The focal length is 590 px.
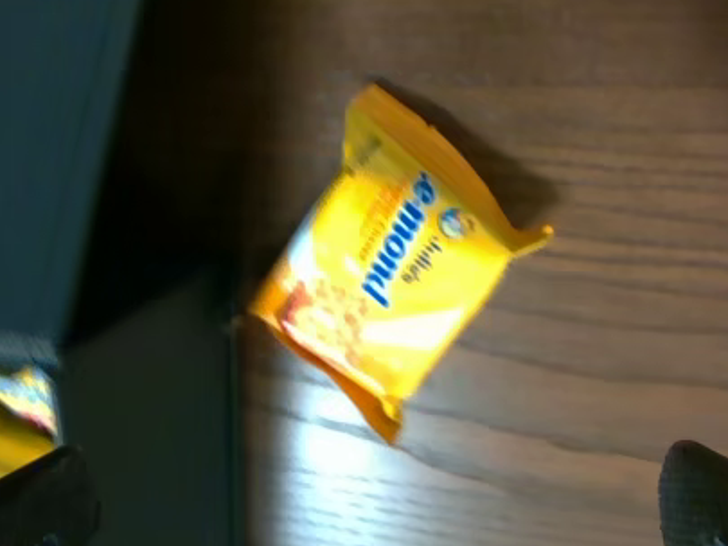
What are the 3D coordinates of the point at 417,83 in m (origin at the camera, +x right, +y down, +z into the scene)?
(0.015, -0.052, 0.159)

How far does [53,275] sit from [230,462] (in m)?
0.113

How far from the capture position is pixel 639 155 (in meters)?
0.154

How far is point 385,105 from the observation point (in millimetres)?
155

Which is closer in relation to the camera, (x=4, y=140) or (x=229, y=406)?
(x=4, y=140)

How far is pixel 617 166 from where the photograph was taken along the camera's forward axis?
0.156 m

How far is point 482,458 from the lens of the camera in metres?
0.189

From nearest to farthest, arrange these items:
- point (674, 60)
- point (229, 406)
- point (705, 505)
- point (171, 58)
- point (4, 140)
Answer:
point (705, 505) < point (4, 140) < point (674, 60) < point (171, 58) < point (229, 406)

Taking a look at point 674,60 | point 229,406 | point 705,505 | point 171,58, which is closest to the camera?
point 705,505

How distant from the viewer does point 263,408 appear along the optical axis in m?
0.199

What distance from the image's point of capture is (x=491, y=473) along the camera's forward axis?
190mm

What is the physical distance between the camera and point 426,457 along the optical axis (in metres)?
0.192

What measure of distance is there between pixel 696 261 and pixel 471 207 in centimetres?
6.7

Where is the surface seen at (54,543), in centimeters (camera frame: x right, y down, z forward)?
(-4.6, 4.0, 8.6)

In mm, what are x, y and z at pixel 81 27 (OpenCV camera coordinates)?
(-56, -49, 116)

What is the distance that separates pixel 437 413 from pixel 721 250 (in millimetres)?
95

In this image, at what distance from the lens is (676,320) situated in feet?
0.540

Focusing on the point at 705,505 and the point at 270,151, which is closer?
the point at 705,505

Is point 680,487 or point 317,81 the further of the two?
point 317,81

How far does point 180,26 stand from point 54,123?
0.222 feet

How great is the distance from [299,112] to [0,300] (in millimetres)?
92

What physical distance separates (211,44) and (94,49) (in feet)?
0.184

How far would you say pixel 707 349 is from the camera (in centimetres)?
16.5
